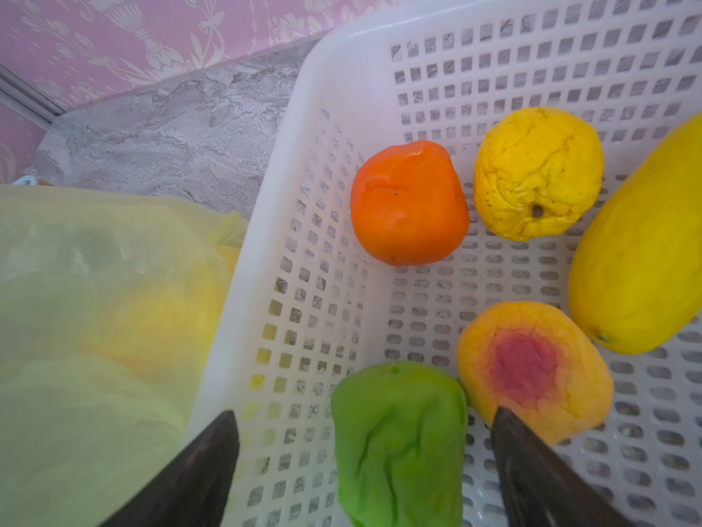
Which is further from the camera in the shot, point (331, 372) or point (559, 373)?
point (331, 372)

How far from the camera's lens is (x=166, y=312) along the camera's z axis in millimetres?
166

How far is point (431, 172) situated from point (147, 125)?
0.46 meters

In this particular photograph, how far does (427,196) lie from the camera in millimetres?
158

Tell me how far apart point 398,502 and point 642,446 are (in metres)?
0.13

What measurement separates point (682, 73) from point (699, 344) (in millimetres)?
136

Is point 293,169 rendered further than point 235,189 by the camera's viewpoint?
No

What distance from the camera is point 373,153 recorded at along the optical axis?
0.22 metres

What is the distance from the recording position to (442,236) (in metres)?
0.17

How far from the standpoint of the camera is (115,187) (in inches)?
15.94

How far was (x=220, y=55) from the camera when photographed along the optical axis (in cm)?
45.1

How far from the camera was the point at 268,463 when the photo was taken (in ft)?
0.43

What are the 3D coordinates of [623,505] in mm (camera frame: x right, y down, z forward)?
(134, 111, 142)

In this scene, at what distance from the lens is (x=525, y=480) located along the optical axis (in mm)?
75

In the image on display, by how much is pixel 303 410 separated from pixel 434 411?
0.219 ft

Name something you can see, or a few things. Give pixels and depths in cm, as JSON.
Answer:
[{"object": "long yellow fruit", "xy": [668, 229], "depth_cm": 12.4}, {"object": "peach", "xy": [535, 369], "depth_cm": 11.9}, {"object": "lemon", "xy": [538, 174], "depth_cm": 14.5}, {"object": "green fruit", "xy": [398, 442], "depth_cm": 11.8}]

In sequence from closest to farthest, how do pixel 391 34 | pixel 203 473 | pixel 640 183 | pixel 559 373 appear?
pixel 203 473 → pixel 559 373 → pixel 640 183 → pixel 391 34

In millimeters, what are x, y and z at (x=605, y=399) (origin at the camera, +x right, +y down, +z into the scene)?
(103, 51, 116)
